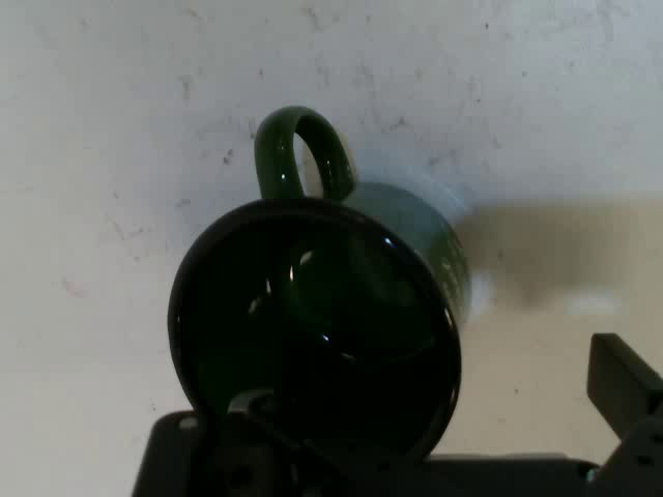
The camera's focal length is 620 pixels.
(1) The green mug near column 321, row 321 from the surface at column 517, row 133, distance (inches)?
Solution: Around 4.1 inches, point to point.
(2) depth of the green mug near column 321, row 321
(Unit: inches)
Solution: About 10.0 inches from the camera.
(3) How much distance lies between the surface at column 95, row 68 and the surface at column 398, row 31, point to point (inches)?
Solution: I get 5.2 inches.
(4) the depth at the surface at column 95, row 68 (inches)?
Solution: Roughly 10.6 inches from the viewpoint.
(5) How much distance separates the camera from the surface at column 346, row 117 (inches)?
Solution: The depth is 9.3 inches.
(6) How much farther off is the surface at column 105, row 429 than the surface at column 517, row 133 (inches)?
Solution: It's 4.3 inches deeper.
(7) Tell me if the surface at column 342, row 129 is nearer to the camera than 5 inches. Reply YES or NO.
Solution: NO
